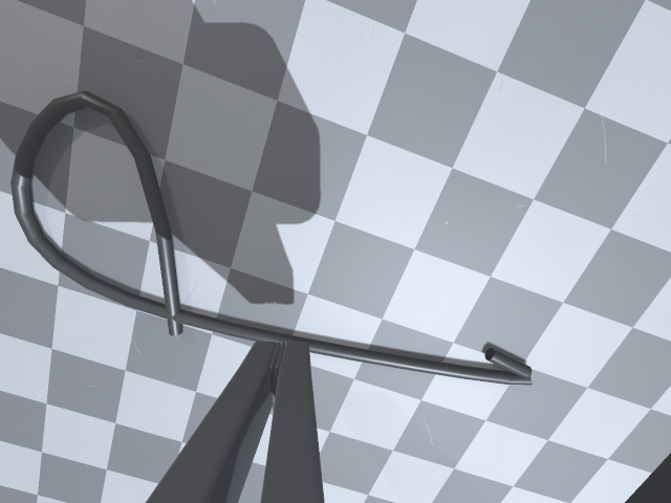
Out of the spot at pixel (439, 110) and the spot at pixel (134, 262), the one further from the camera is the spot at pixel (134, 262).
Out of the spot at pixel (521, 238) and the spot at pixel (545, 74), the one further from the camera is the spot at pixel (521, 238).
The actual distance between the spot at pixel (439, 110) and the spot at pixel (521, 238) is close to 2.6 inches.
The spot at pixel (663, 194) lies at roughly 5.6 inches from the camera.
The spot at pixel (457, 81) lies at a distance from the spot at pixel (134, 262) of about 6.3 inches.
